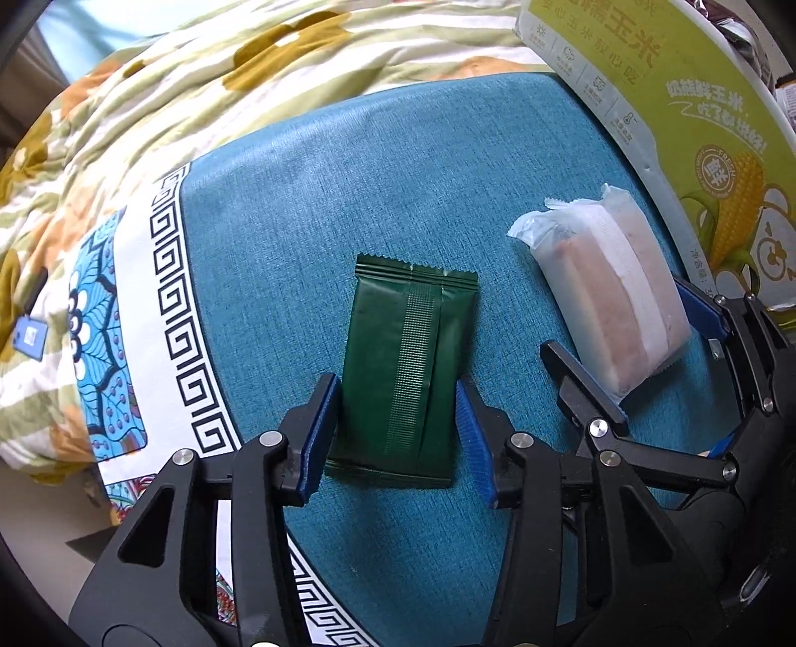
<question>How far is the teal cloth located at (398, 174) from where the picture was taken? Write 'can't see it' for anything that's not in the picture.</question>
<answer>That's 13.7 cm.</answer>
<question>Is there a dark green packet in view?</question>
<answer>Yes.</answer>
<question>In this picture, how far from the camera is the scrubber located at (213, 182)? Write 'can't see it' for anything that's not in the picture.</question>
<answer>can't see it</answer>
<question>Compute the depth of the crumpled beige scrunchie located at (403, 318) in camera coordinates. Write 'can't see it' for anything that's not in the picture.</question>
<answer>can't see it</answer>
